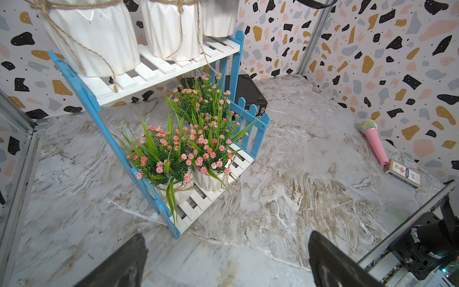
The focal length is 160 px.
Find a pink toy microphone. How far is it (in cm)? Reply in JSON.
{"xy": [368, 127], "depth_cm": 61.4}
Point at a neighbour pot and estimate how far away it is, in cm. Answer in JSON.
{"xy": [219, 10], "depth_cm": 25.9}
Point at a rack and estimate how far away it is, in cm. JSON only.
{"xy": [94, 93], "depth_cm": 19.3}
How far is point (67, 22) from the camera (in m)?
0.164
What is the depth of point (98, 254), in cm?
32.2
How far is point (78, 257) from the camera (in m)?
0.316
